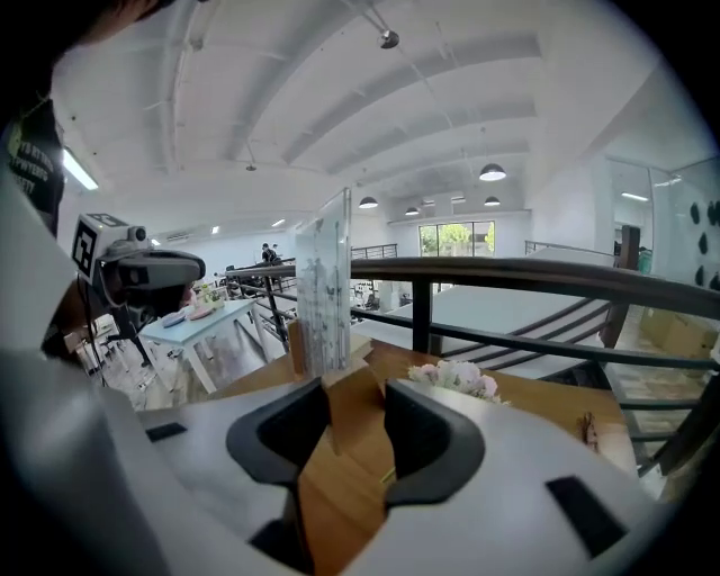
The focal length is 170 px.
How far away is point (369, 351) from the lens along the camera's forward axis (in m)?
0.544

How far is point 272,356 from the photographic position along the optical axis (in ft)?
5.193

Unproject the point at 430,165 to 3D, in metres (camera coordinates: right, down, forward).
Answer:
(2.018, -3.700, 4.013)

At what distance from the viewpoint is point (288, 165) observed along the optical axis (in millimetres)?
3633

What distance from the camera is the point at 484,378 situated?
286 mm

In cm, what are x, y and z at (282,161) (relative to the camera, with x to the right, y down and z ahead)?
(-206.4, -355.3, 363.4)

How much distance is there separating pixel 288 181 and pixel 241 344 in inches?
175.46

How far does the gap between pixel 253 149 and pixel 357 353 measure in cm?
475.7

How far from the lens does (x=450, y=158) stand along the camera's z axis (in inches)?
142.92

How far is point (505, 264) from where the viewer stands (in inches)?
13.37

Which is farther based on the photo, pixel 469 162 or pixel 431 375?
pixel 469 162

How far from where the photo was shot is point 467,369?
30.3cm

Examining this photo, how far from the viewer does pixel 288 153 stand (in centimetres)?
337.3

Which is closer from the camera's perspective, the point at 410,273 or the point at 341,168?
the point at 410,273

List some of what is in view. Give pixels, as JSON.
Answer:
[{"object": "stand", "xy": [322, 281]}]

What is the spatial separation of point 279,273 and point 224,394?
0.914 m

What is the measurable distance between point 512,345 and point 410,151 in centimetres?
507.8

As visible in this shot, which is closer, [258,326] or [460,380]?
[460,380]
